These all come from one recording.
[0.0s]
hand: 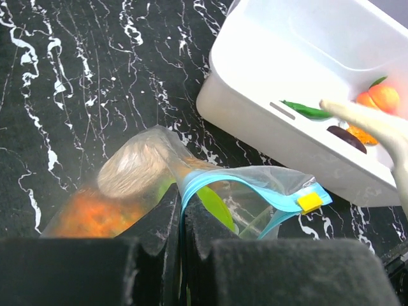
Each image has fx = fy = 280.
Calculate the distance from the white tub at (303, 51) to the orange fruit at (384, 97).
About 181 mm.

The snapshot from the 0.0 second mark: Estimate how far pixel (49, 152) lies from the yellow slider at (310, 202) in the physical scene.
I'd say 325 mm.

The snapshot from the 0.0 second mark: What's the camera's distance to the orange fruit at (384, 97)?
The camera is 560 mm from the orange fruit at (384, 97).

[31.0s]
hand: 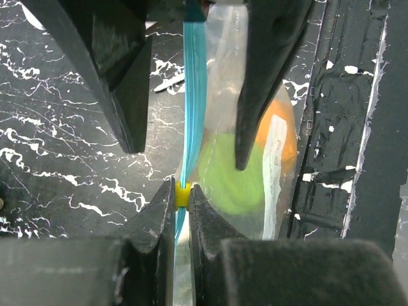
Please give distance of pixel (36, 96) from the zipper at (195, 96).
My estimate is 491 mm.

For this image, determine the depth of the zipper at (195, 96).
Somewhere near 155 mm.

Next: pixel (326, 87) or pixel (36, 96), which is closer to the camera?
pixel (326, 87)

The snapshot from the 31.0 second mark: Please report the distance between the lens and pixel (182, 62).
Somewhere near 457 mm.

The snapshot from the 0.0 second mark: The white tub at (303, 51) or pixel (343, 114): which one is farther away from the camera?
The white tub at (303, 51) sits farther back.

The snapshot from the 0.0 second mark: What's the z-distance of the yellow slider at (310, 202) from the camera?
174 mm or so.

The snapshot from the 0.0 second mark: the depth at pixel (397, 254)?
I'd estimate 533 mm.

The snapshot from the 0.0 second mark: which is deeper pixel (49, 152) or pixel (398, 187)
Pixel (49, 152) is further away.

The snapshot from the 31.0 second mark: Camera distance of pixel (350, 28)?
Roughly 410 mm.

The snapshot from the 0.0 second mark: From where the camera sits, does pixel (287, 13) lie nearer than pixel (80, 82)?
no

